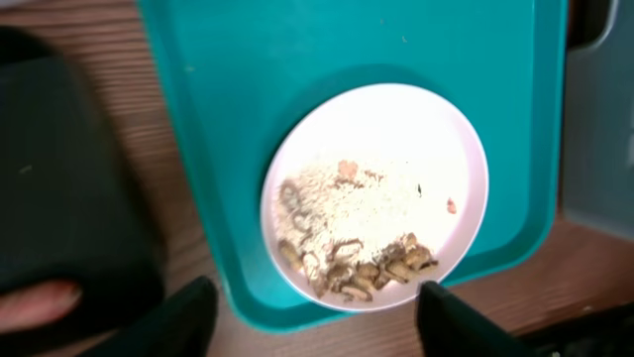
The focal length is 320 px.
**I'm wondering whether the white plate is less wide than 10 centimetres. Format: JSON**
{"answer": false}

**How far back from the lens is the white plate (cm)? Format: JSON**
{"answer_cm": 24.4}

